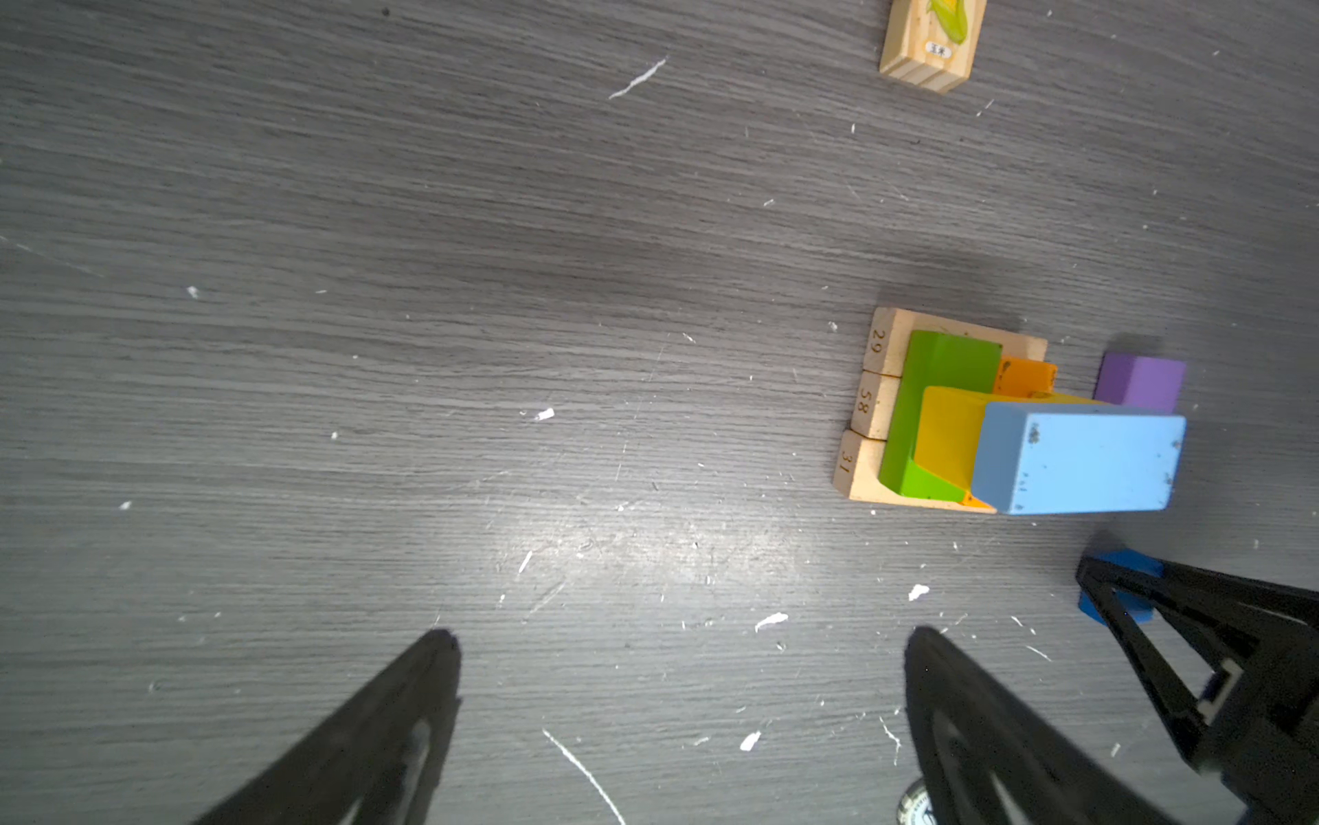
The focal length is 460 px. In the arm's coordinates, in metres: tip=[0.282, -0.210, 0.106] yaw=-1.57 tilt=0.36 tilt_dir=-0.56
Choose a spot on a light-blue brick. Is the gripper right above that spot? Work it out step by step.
Light-blue brick: pixel (1078, 465)
Where the gripper would land: (621, 490)
Offset right in the image ≈ 0.125 m
Offset up in the image ≈ 0.024 m
Image right, in the arm's axes = (cos(yaw), sin(yaw)) = (cos(-1.57), sin(-1.57)) = (0.001, -1.000)
Image up, in the arm's axes = (-sin(yaw), cos(yaw)) = (1.000, 0.001)
Move = offset right * image right + offset up * image up = 0.125 * (0.001, -1.000) + 0.024 * (1.000, 0.001) = (0.024, -0.125) m
New position = tip + move = (0.282, -0.210) + (0.024, -0.125) = (0.306, -0.335) m
Distance to move = sqrt(0.024^2 + (-0.125)^2) = 0.127 m
Lined up (within 0.02 m)? 0.127 >= 0.02, so no
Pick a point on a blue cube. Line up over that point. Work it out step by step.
Blue cube: pixel (1135, 606)
Where the gripper would land: (621, 490)
Offset right in the image ≈ 0.250 m
Offset up in the image ≈ -0.070 m
Image right, in the arm's axes = (cos(yaw), sin(yaw)) = (cos(-1.57), sin(-1.57)) = (0.001, -1.000)
Image up, in the arm's axes = (-sin(yaw), cos(yaw)) = (1.000, 0.001)
Move = offset right * image right + offset up * image up = 0.250 * (0.001, -1.000) + (-0.070) * (1.000, 0.001) = (-0.070, -0.250) m
New position = tip + move = (0.282, -0.210) + (-0.070, -0.250) = (0.212, -0.460) m
Distance to move = sqrt((-0.070)^2 + (-0.250)^2) = 0.260 m
Lined up before the move (within 0.02 m)? 0.260 >= 0.02, so no
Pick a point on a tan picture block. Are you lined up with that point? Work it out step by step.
Tan picture block: pixel (928, 43)
Where the gripper would land: (621, 490)
Offset right in the image ≈ 0.110 m
Offset up in the image ≈ 0.154 m
Image right, in the arm's axes = (cos(yaw), sin(yaw)) = (cos(-1.57), sin(-1.57)) = (0.001, -1.000)
Image up, in the arm's axes = (-sin(yaw), cos(yaw)) = (1.000, 0.001)
Move = offset right * image right + offset up * image up = 0.110 * (0.001, -1.000) + 0.154 * (1.000, 0.001) = (0.154, -0.110) m
New position = tip + move = (0.282, -0.210) + (0.154, -0.110) = (0.436, -0.320) m
Distance to move = sqrt(0.154^2 + (-0.110)^2) = 0.189 m
Lined up (within 0.02 m)? 0.189 >= 0.02, so no
